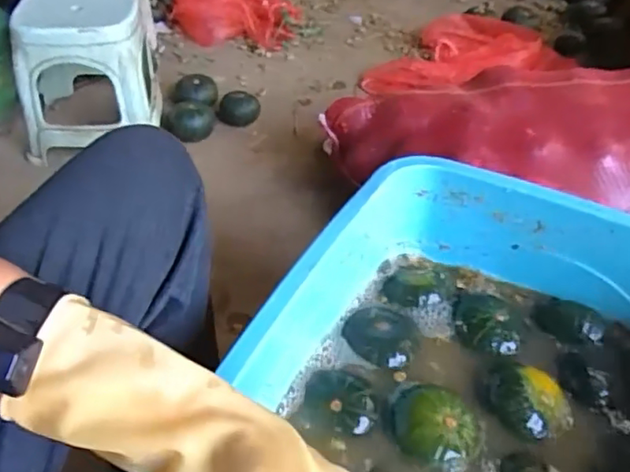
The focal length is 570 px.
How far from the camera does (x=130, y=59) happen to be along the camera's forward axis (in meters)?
1.055

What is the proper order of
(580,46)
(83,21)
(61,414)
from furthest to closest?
(580,46) → (83,21) → (61,414)

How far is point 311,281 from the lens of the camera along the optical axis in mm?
578

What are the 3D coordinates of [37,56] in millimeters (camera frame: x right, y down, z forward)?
(-507, -328, 1010)

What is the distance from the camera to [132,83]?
3.479 feet

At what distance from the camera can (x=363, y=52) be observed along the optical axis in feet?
5.349

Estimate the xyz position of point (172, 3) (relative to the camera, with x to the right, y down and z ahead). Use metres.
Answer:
(-0.406, -0.661, 1.598)

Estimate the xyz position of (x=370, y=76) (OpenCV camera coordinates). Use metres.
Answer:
(0.138, -0.406, 1.463)

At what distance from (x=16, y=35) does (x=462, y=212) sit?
0.852 metres

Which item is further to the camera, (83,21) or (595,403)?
(83,21)

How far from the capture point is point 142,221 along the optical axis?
46.3 centimetres

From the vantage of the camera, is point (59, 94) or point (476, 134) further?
point (59, 94)

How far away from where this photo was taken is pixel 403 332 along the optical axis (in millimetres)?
652

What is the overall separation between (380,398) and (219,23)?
129.9 cm

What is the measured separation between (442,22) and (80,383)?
1.571 m

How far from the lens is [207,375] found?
0.341 metres

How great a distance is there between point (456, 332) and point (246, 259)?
42.9 cm

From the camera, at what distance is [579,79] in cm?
101.1

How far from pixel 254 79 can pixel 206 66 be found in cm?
16.2

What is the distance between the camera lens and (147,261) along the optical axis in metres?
0.473

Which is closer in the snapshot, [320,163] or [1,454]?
[1,454]

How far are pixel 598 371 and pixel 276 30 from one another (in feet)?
4.318

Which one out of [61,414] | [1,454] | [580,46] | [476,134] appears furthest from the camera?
[580,46]
